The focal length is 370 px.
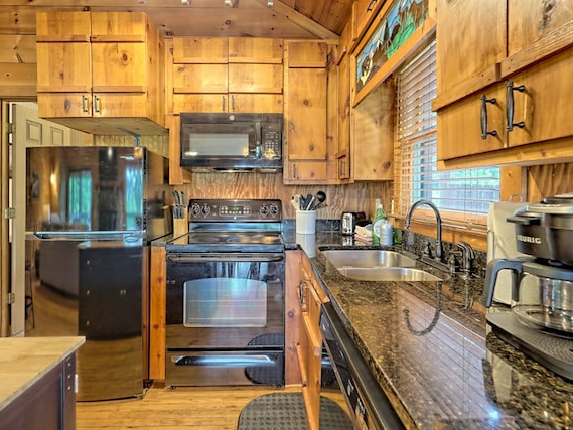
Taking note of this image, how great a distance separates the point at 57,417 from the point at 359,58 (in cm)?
228

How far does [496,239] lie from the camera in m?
1.09

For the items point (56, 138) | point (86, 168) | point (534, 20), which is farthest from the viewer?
point (56, 138)

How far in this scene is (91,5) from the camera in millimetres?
2957

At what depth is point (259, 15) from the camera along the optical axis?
3053 mm

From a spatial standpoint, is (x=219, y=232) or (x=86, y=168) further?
(x=219, y=232)

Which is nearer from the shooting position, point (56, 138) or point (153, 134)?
point (153, 134)

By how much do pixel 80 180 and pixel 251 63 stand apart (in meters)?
1.48

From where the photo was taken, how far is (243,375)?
239cm

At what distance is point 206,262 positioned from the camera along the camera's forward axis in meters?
2.38

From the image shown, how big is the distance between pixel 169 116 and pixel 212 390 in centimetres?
199

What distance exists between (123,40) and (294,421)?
2632mm

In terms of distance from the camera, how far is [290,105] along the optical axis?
2.85 m

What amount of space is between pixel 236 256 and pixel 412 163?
1.24m

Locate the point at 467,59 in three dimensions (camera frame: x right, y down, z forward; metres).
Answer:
(0.47, -0.40, 0.96)

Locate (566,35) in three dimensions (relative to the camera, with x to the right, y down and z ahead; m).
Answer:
(0.48, -0.31, 0.62)

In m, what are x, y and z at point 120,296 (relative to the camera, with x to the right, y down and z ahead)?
(-1.04, 0.51, 2.35)

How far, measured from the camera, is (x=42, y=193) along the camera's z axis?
7.63 feet

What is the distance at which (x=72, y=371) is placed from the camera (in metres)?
1.11

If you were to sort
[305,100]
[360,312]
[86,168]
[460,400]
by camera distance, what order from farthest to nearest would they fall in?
[305,100]
[86,168]
[360,312]
[460,400]

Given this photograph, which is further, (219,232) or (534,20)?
(219,232)

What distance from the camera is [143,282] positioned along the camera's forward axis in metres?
2.38

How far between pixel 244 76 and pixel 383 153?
122cm
